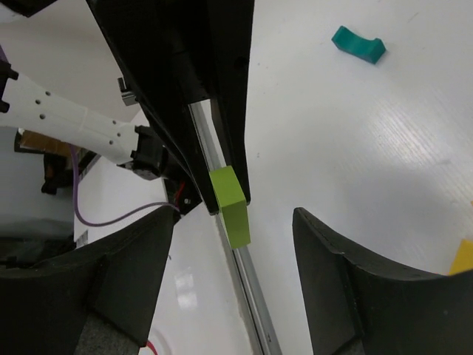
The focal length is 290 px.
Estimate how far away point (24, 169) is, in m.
2.454
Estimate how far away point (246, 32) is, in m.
0.131
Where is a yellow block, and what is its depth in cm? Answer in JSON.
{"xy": [462, 264], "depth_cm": 28.6}
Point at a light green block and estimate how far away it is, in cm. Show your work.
Position in the image: (229, 192)
Endpoints: (220, 210), (245, 203)
Span in the image = √((245 - 220)² + (210 - 203)²) = 26 px
Real span ≈ 1.3 cm
Depth = focal length × real span / span in the image = 290 × 1.3 / 26 = 14.5 cm
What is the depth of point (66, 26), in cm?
62.7
